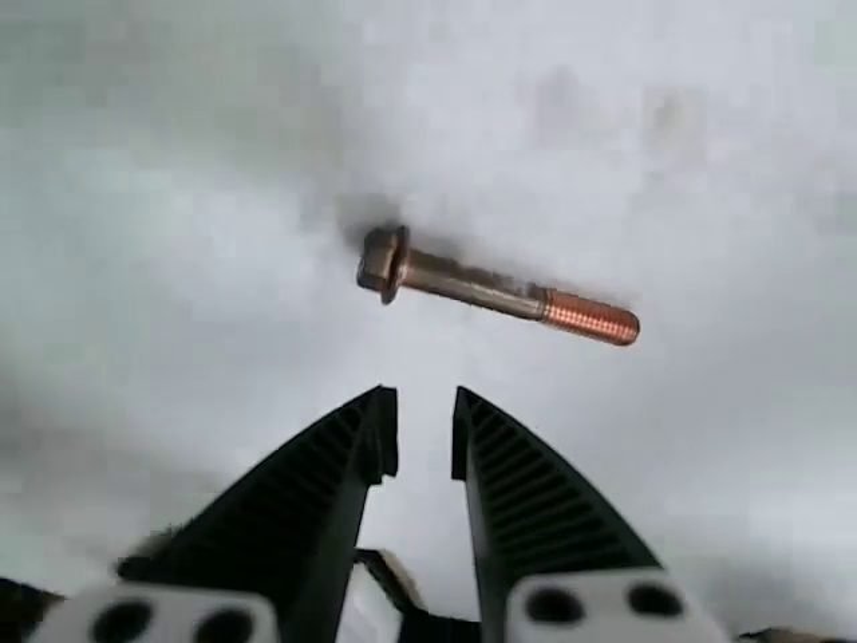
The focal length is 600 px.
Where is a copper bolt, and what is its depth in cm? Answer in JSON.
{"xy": [496, 287], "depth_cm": 16.5}
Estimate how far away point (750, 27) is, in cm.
13.0
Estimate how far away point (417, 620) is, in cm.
27.8
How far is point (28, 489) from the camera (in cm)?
24.0
